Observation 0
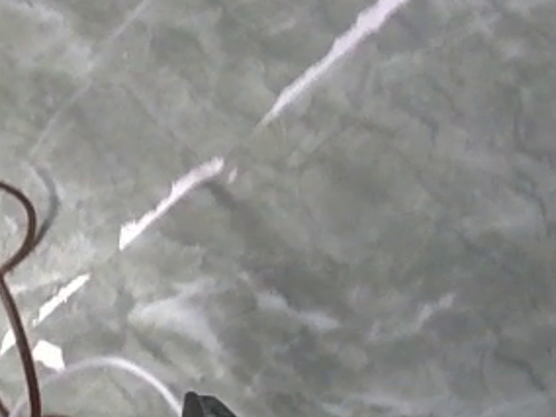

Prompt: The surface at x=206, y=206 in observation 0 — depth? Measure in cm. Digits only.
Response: 19.1

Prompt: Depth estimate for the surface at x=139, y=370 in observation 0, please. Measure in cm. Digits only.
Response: 19.8

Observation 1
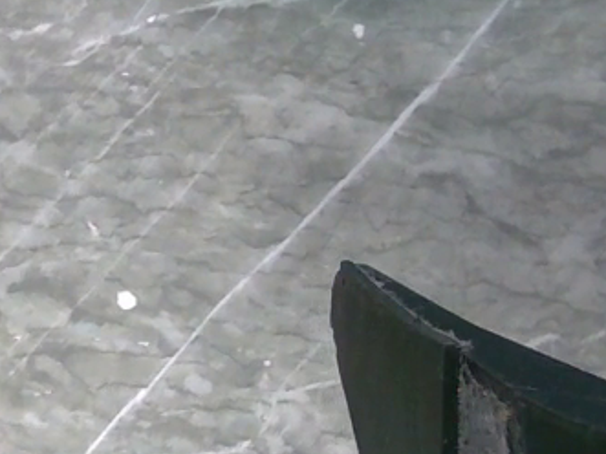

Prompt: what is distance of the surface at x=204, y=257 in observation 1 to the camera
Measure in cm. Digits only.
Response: 29.0

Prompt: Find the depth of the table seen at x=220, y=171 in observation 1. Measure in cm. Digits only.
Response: 29.5

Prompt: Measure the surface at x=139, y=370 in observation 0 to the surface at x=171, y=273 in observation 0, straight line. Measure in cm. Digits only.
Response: 2.5

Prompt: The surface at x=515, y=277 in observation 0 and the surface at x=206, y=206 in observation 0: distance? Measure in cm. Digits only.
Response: 6.5

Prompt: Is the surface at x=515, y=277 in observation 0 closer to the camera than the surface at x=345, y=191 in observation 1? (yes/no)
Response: yes

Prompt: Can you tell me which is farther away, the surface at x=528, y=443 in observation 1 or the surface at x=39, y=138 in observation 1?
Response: surface at x=39, y=138 in observation 1

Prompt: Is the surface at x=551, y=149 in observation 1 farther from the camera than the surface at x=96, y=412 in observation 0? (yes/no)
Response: yes

